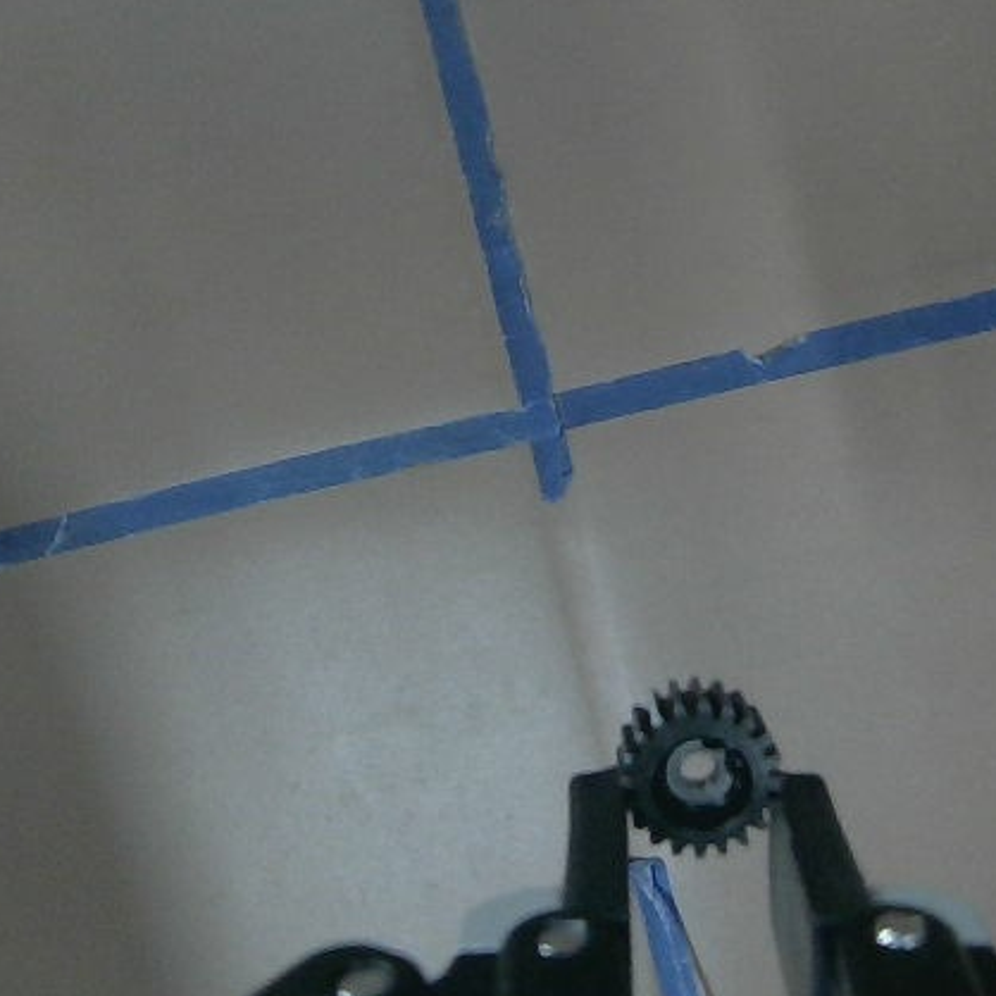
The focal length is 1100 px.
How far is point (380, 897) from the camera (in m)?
0.306
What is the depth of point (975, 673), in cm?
28.6
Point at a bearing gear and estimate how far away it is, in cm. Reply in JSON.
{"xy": [701, 777], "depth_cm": 15.6}
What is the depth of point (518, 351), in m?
0.286
